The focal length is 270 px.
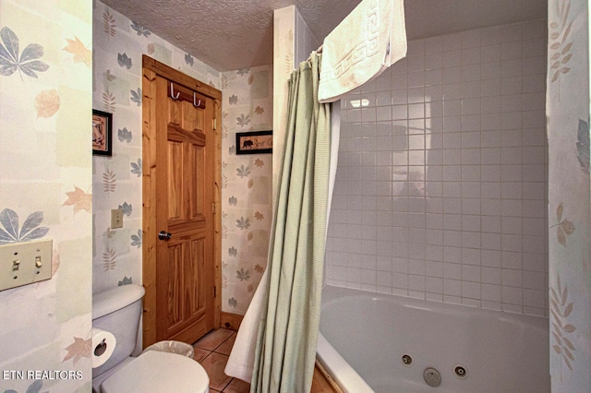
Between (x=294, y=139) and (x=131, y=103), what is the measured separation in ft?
3.79

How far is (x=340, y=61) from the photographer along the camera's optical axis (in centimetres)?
111

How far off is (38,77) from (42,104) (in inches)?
2.7

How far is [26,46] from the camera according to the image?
671 mm

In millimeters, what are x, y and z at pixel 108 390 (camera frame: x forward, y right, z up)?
(1172, -818, -850)

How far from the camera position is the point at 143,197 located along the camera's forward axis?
1.79 metres

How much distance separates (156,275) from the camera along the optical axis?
1.86 metres

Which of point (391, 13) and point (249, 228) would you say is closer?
point (391, 13)

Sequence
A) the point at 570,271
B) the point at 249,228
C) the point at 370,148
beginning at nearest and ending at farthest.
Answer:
the point at 570,271 < the point at 370,148 < the point at 249,228

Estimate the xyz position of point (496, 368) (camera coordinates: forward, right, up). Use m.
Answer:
(1.54, 1.15, -0.99)

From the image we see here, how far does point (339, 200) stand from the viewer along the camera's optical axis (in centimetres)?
210

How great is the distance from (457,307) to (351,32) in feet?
5.73

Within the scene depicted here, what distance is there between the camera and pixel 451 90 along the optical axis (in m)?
1.80

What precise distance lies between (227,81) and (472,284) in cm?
252

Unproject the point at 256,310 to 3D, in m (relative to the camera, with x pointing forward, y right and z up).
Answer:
(1.45, -0.21, -0.62)

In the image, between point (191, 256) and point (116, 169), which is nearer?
point (116, 169)

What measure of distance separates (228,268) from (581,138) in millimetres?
2438

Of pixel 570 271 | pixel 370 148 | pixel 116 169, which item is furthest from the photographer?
pixel 370 148

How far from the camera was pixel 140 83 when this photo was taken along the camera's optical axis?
1767mm

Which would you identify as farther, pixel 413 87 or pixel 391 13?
pixel 413 87

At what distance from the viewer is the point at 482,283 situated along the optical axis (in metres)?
1.74

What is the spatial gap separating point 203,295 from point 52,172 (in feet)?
5.96

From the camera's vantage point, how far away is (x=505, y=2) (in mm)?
1503
